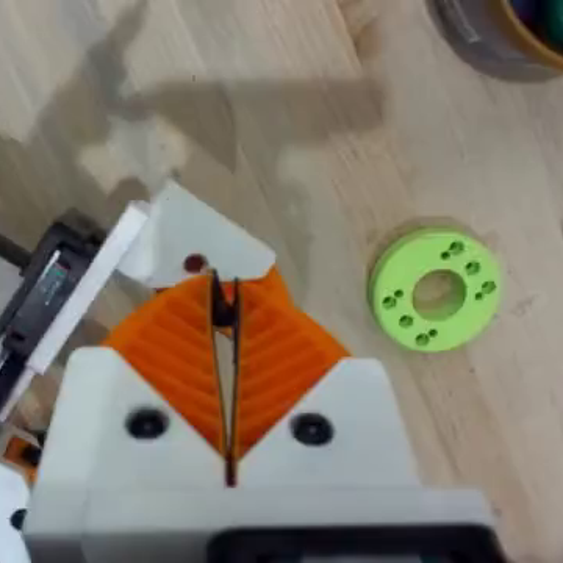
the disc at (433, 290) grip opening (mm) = 85
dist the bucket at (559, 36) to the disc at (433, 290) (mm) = 174
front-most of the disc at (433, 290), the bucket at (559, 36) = bucket
